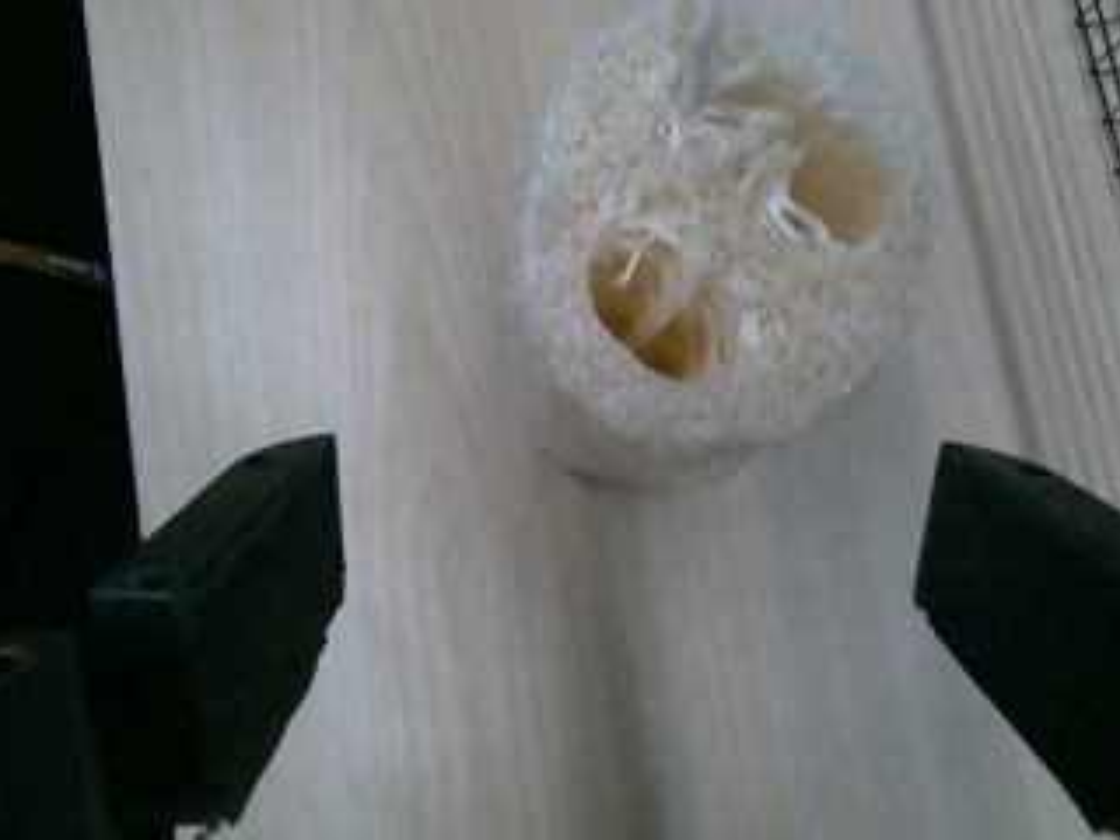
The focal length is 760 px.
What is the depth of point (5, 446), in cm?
26.6
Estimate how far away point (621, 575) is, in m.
0.175
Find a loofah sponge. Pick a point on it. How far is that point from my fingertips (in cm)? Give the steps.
Where the fingertips would meet: at (615, 463), depth: about 11.2 cm
Loofah sponge: at (722, 232), depth: about 10.2 cm
Forward = object depth - fingertip depth = 10.2 - 11.2 = -1.0 cm
Right of the fingertips: about 1.4 cm
Down from the fingertips: about -3.2 cm
Distance = sqrt(forward^2 + right^2 + down^2) = sqrt((-1.0)^2 + 1.4^2 + (-3.2)^2) = 3.6 cm
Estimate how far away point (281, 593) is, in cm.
8.1
